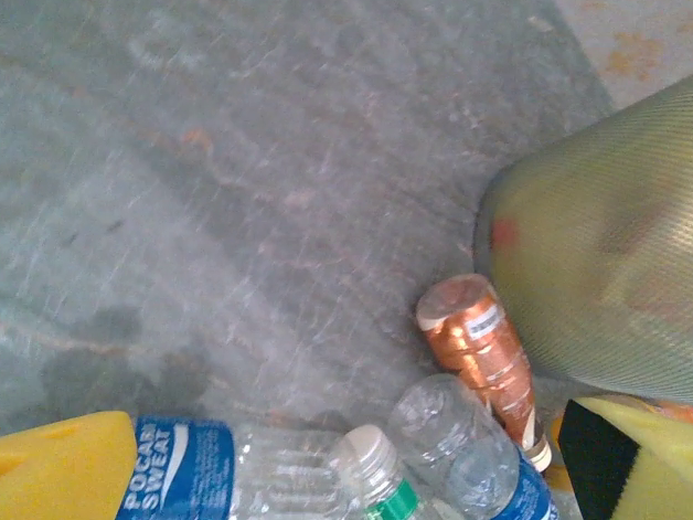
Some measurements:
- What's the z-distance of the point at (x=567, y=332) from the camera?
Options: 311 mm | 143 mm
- 311 mm
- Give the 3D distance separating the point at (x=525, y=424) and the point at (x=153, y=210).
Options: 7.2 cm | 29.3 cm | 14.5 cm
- 29.3 cm
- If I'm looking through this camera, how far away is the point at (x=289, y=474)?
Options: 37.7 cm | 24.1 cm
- 24.1 cm
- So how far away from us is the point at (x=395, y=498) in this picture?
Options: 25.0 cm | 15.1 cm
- 25.0 cm
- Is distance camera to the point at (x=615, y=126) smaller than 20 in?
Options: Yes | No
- Yes
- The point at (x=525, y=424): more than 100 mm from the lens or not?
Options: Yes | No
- Yes
